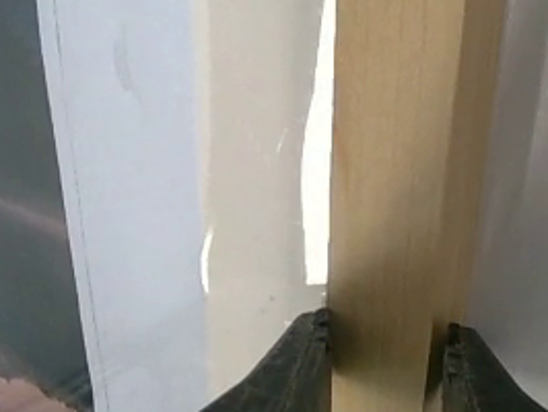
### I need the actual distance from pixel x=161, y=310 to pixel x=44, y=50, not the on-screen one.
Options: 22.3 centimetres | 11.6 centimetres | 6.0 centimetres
6.0 centimetres

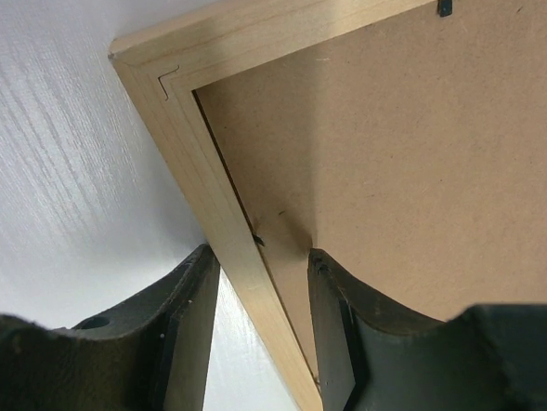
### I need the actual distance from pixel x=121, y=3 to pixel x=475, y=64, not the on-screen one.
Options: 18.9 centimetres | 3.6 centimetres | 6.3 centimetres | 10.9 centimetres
10.9 centimetres

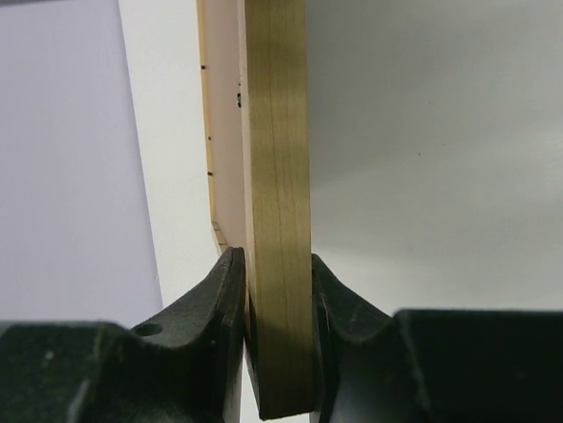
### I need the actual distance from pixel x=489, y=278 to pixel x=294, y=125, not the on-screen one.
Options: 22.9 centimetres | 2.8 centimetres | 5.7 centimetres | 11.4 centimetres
22.9 centimetres

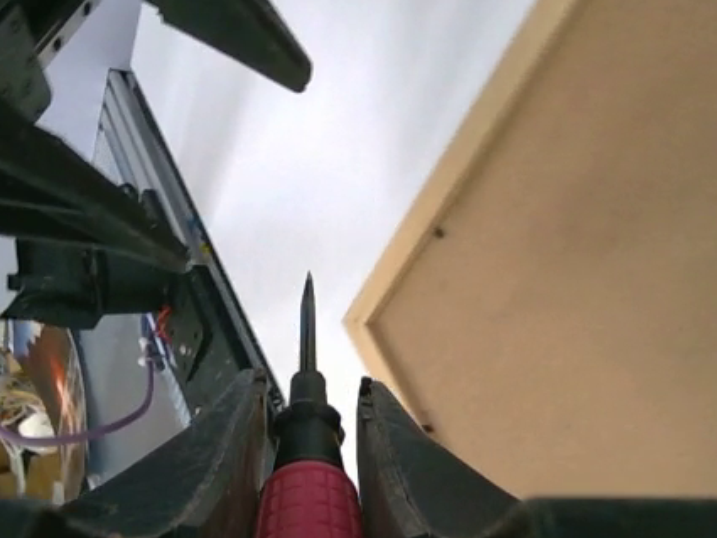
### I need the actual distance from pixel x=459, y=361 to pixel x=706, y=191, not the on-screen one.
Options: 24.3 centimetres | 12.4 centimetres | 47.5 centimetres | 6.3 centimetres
12.4 centimetres

